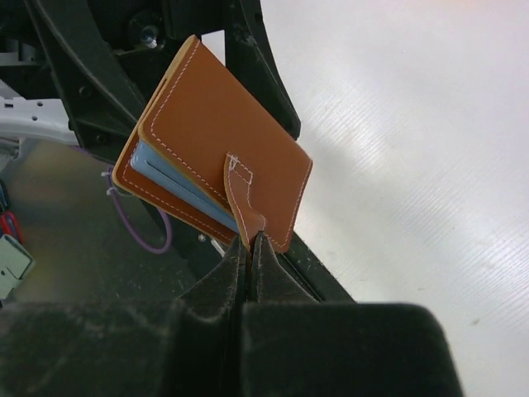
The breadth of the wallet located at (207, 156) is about 3 inches.
